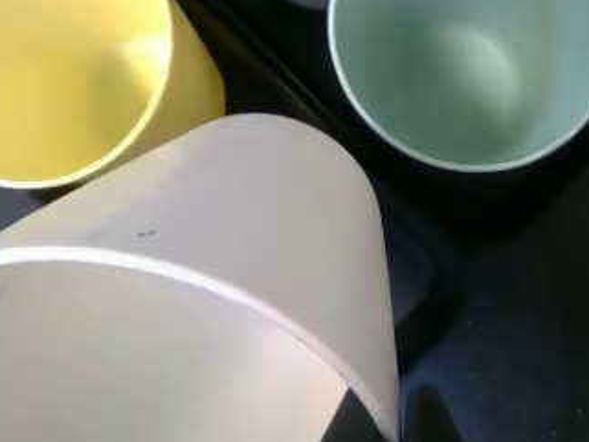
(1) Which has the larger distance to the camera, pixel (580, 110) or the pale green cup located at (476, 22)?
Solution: I think the pale green cup located at (476, 22).
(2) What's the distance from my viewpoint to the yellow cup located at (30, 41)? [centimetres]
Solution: That's 20.5 cm.
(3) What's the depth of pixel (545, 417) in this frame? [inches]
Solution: 9.1 in from the camera.
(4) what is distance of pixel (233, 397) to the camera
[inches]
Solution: The depth is 4.9 in.
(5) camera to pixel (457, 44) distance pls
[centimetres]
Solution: Roughly 22.8 cm.
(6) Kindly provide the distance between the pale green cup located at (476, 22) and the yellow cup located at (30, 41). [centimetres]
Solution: ~15.4 cm
